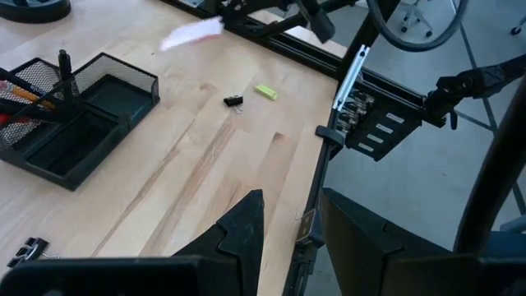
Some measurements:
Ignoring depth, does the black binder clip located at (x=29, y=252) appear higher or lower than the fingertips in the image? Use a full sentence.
In the image, the black binder clip located at (x=29, y=252) appears lower than the fingertips.

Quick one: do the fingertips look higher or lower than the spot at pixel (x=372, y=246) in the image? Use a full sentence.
In the image, the fingertips appear higher than the spot at pixel (x=372, y=246).

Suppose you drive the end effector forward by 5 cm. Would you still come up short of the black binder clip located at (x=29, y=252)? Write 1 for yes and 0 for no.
1

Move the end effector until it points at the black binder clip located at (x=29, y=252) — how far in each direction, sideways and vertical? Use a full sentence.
For a straight-on approach to the black binder clip located at (x=29, y=252), shift the end effector 26.6 cm left and 14.6 cm down.

